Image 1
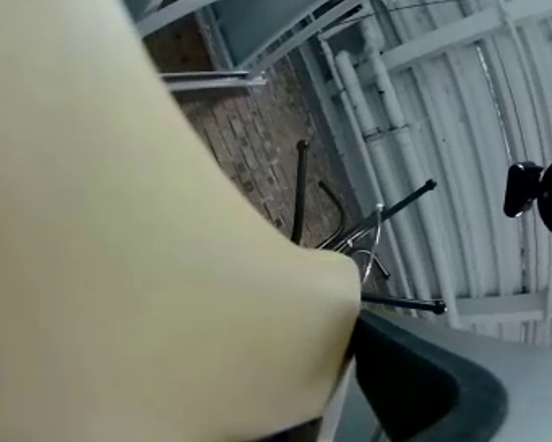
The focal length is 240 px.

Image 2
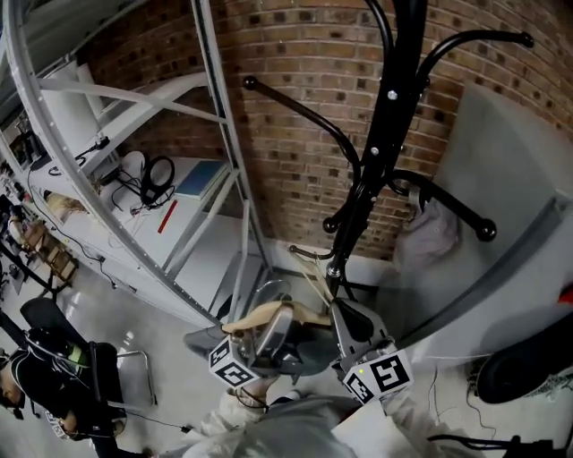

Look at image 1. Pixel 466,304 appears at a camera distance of 1.6m.
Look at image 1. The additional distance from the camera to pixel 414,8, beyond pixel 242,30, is 0.3m.
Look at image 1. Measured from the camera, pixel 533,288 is 1.2m away.
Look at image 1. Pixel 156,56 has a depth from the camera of 0.7m.
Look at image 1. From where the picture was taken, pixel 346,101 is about 1.2m away.
